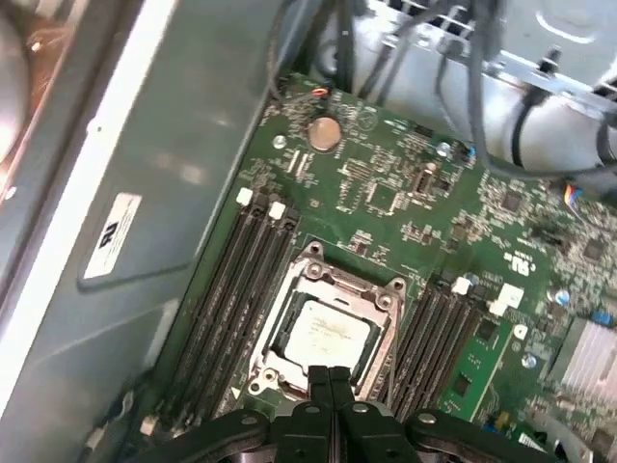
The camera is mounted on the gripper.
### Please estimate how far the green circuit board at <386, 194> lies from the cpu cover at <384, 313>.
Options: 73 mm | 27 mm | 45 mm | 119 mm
73 mm

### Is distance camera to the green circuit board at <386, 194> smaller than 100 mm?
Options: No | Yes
No

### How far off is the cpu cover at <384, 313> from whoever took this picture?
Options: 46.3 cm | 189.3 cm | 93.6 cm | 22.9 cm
22.9 cm

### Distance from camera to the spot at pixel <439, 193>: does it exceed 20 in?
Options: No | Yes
No

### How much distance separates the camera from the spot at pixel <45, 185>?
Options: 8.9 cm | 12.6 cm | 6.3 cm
8.9 cm

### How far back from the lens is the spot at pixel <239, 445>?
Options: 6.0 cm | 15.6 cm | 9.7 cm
9.7 cm

